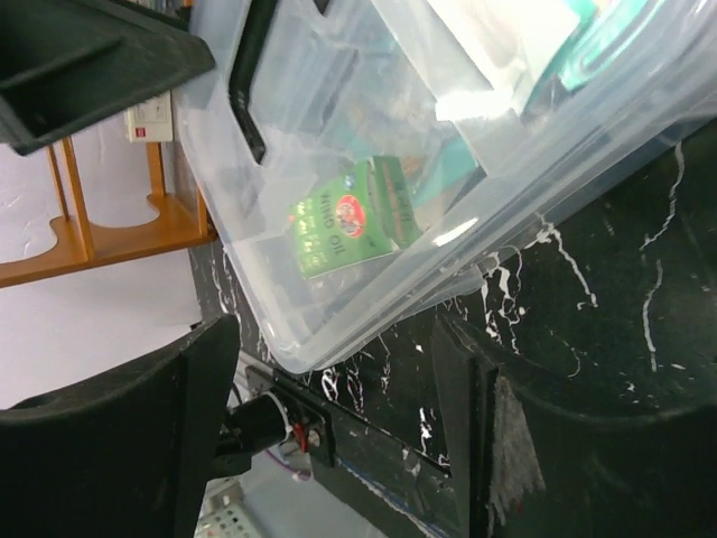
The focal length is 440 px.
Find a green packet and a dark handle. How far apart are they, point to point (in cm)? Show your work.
Green packet: at (354, 221), depth ~ 15.4 cm
Dark handle: at (260, 17), depth ~ 15.7 cm
Difference across the image ~ 8.1 cm
Depth difference = 15.7 - 15.4 = 0.3 cm
Straight-line distance = sqrt(difference across the image**2 + depth difference**2) = sqrt(8.1**2 + 0.3**2) = 8.1 cm
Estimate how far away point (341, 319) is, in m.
0.171
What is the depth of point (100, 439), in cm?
6.8
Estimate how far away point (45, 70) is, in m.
0.168
